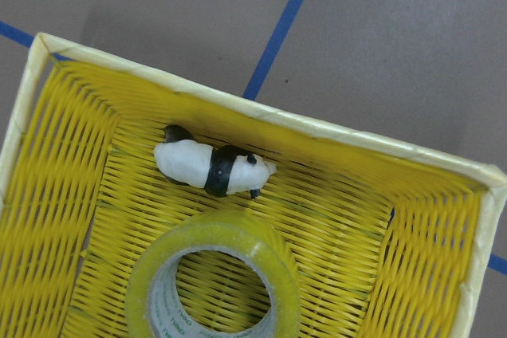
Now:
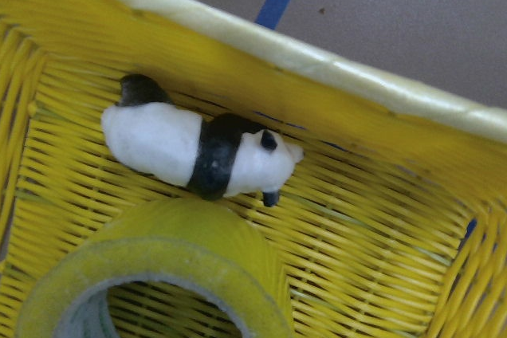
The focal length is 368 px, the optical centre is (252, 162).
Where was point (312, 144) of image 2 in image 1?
[285, 163]
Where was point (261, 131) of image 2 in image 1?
[248, 154]
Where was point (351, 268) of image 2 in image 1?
[317, 246]
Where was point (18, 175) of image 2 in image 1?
[99, 191]
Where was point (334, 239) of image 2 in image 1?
[305, 226]
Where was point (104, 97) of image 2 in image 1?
[153, 140]
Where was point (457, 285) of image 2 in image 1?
[388, 253]
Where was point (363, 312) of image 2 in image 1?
[327, 277]
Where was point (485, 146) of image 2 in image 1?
[367, 153]
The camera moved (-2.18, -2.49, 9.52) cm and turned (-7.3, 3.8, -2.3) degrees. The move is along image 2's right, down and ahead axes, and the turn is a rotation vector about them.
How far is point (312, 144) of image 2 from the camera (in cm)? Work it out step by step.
Same point in image 1: (285, 163)
Lens distortion: small
Without the rotation = (285, 163) rotated by (7.3, -3.8, 2.3) degrees = (262, 117)
Parallax in x = 262 - 312 = -50 px
Pixels from centre = 262 - 252 = 10 px
Depth = (focal length * move right - pixels from centre * move ahead) / parallax = (368 * (-2.18) - 10 * 9.52) / (-50) = (-802.24 - 95.2) / (-50) = -897.44 / (-50) = 17.9 cm
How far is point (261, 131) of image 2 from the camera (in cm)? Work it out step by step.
Same point in image 1: (248, 154)
Lens distortion: small
Without the rotation = (248, 154) rotated by (7.3, -3.8, 2.3) degrees = (225, 106)
Parallax in x = 225 - 261 = -36 px
Pixels from centre = 225 - 252 = -27 px
Depth = (focal length * move right - pixels from centre * move ahead) / parallax = (368 * (-2.18) - (-27) * 9.52) / (-36) = (-802.24 - (-257.04)) / (-36) = -545.2 / (-36) = 15.1 cm
